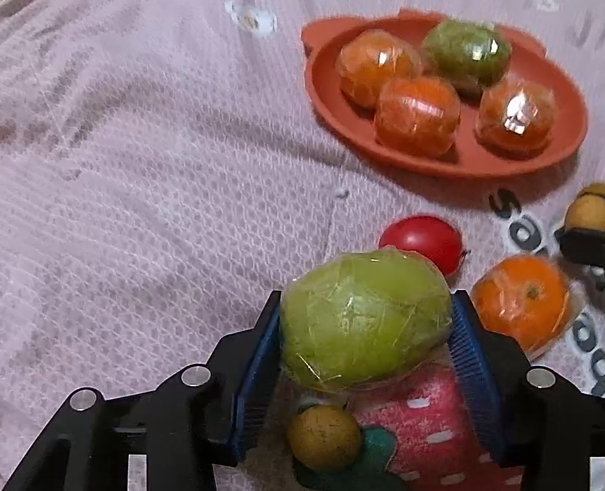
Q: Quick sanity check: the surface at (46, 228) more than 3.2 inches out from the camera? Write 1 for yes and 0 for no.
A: 1
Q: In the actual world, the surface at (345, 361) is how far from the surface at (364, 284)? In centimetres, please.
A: 2.0 centimetres
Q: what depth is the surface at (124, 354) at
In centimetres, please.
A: 11.9 centimetres
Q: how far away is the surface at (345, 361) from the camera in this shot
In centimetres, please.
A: 9.3 centimetres
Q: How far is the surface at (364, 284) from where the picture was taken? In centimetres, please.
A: 9.8 centimetres
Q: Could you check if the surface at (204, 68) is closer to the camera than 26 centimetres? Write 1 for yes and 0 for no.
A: 1
